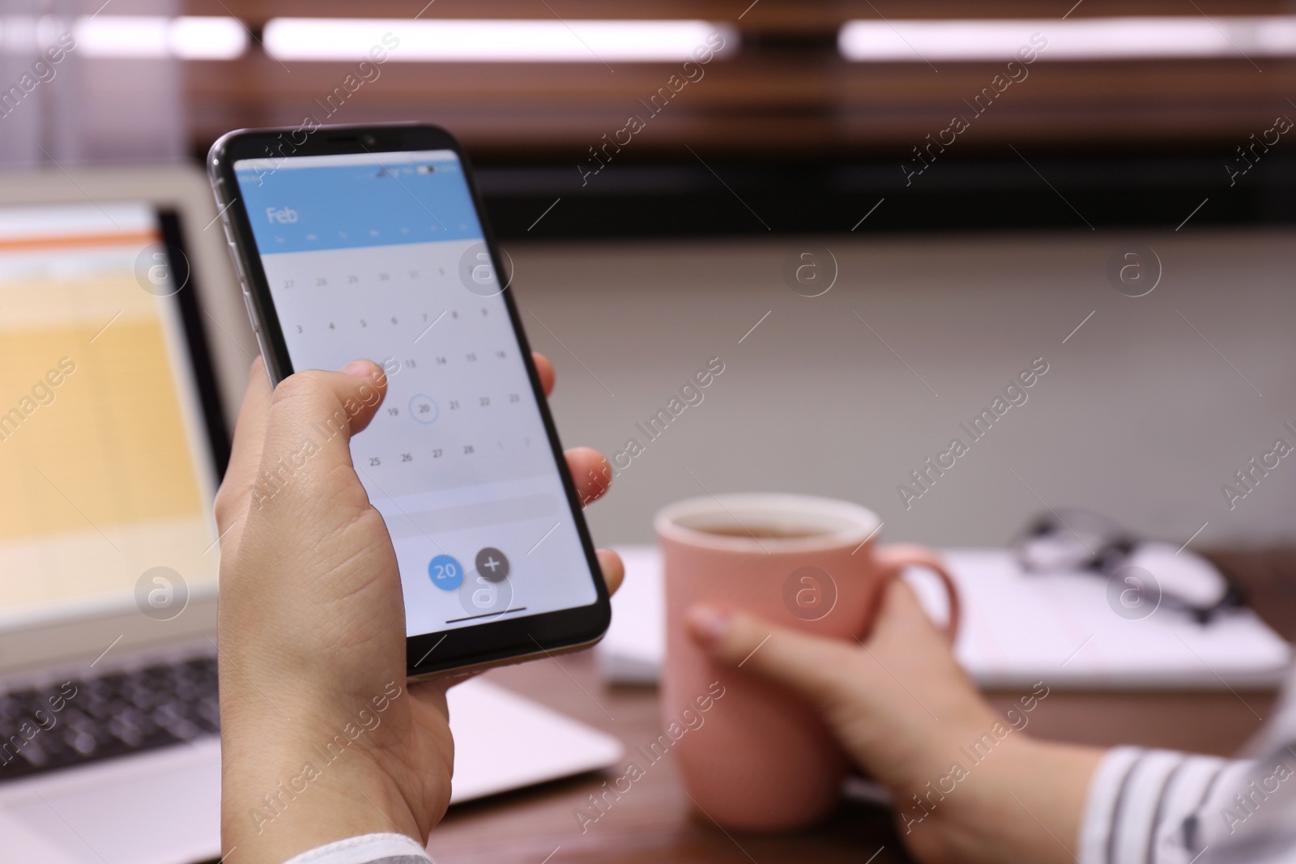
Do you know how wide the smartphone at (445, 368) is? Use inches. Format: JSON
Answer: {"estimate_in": 3.0}
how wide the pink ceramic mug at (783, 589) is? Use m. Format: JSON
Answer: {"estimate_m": 0.108}
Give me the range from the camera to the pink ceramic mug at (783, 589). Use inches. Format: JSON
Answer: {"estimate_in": 19.1}
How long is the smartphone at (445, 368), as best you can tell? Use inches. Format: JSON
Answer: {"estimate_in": 6.9}
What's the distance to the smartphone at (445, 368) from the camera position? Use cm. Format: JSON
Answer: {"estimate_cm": 46.9}
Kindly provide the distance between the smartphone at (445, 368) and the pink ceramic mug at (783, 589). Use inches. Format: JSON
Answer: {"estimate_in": 5.0}
